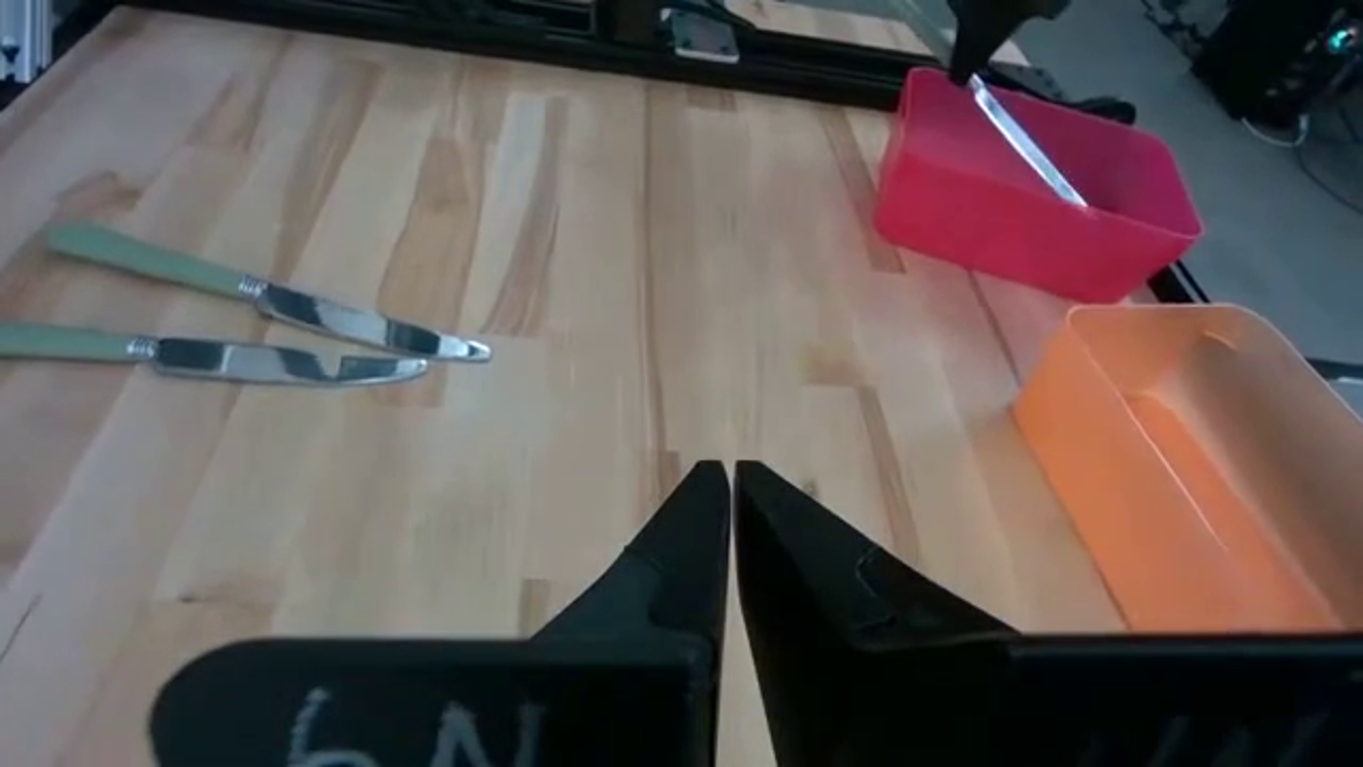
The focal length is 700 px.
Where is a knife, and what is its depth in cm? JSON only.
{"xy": [81, 241], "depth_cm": 34.0}
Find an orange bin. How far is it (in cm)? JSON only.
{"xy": [1195, 437], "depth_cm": 38.8}
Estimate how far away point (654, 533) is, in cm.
8.0
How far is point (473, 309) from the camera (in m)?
0.36
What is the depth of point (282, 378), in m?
0.31
